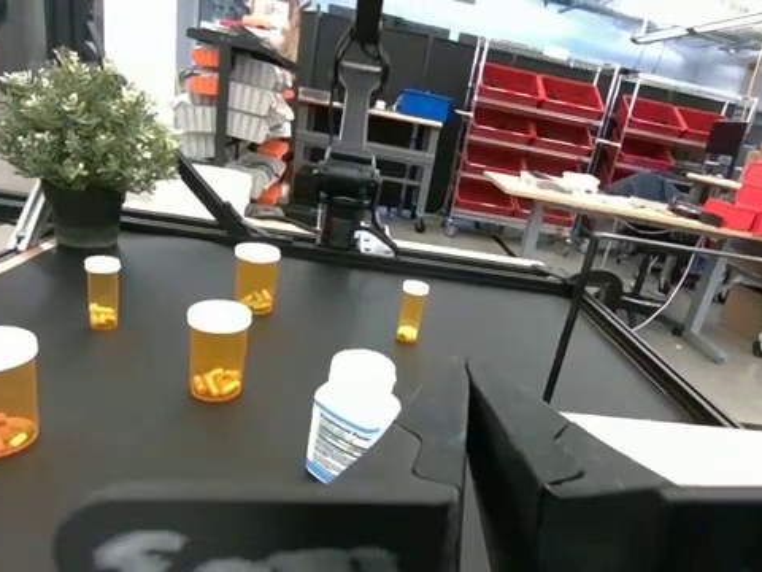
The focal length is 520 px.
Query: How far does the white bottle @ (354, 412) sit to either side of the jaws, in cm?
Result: 4.4 cm left
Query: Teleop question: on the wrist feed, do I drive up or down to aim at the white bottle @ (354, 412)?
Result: down
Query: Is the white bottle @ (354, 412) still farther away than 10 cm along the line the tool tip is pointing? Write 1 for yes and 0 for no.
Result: 1
